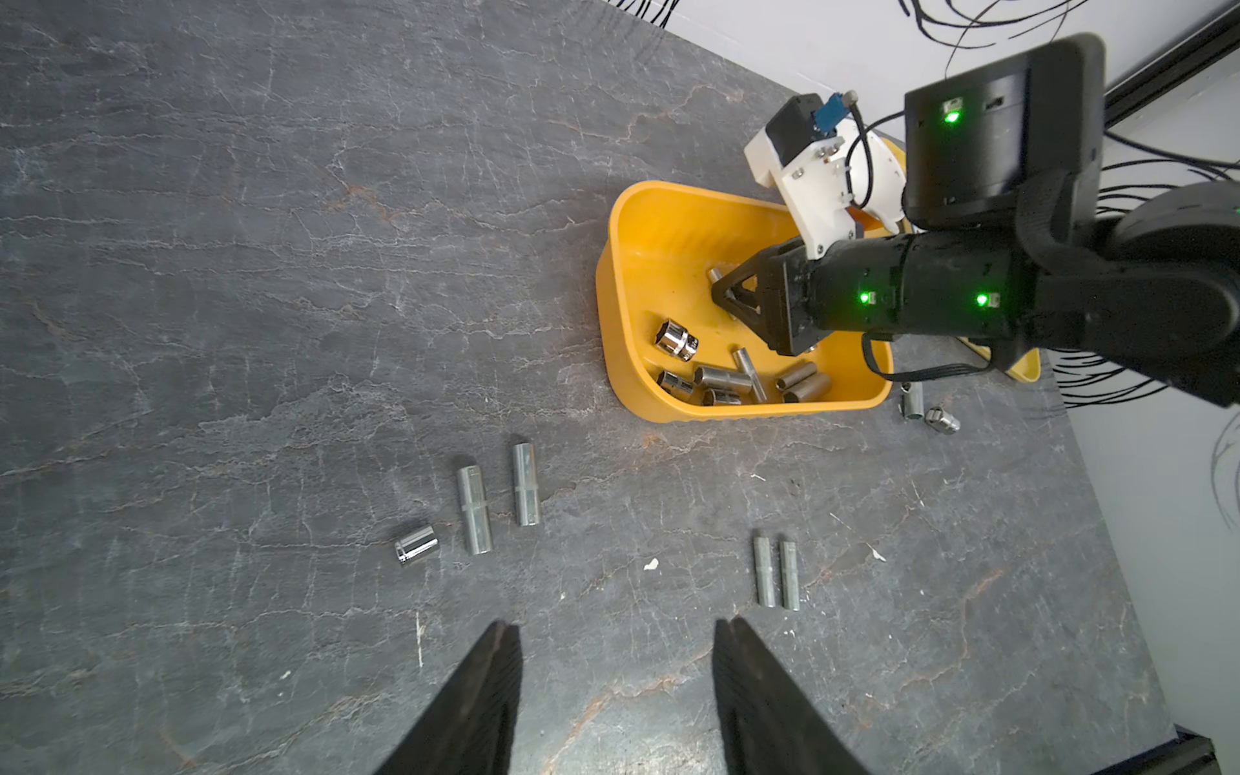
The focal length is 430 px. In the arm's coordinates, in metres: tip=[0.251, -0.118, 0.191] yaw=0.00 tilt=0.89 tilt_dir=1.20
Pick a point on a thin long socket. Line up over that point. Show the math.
Thin long socket: at (764, 571)
Spot straight below the gripper: (490, 587)
Offset right in the picture ≈ 0.196 m
Offset up in the picture ≈ 0.005 m
Picture right, in the arm's axes = (cos(yaw), sin(yaw)) = (cos(0.00), sin(0.00)) = (1.000, 0.000)
Picture up, in the arm's axes = (-sin(yaw), cos(yaw)) = (0.000, 1.000)
Move = offset right · picture right + offset up · picture up = 0.196 · (1.000, 0.000) + 0.005 · (0.000, 1.000) = (0.196, 0.005) m
Target = tip + move = (0.251, -0.118) + (0.196, 0.005) = (0.447, -0.113) m
Distance to move = √(0.196² + 0.005²) = 0.196 m
Lined up before the move (within 0.02 m)? 0.196 ≥ 0.02, so no
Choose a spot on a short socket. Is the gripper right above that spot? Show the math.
Short socket: at (678, 343)
Spot straight below the gripper: (490, 587)
Offset right in the picture ≈ 0.128 m
Offset up in the picture ≈ 0.164 m
Picture right, in the arm's axes = (cos(yaw), sin(yaw)) = (cos(0.00), sin(0.00)) = (1.000, 0.000)
Picture up, in the arm's axes = (-sin(yaw), cos(yaw)) = (0.000, 1.000)
Move = offset right · picture right + offset up · picture up = 0.128 · (1.000, 0.000) + 0.164 · (0.000, 1.000) = (0.128, 0.164) m
Target = tip + move = (0.251, -0.118) + (0.128, 0.164) = (0.379, 0.046) m
Distance to move = √(0.128² + 0.164²) = 0.208 m
Lined up (within 0.02 m)? 0.208 ≥ 0.02, so no
